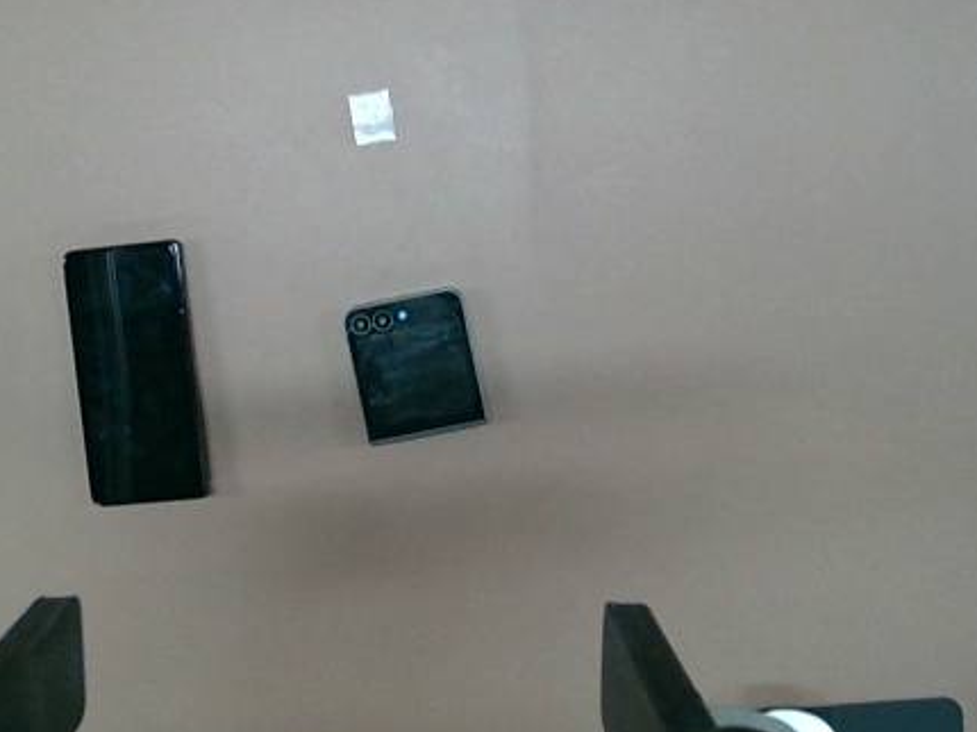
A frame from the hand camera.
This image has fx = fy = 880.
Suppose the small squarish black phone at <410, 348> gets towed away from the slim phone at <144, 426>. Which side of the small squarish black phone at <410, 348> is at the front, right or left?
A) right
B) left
A)

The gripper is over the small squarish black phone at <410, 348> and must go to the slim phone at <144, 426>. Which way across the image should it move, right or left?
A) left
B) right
A)

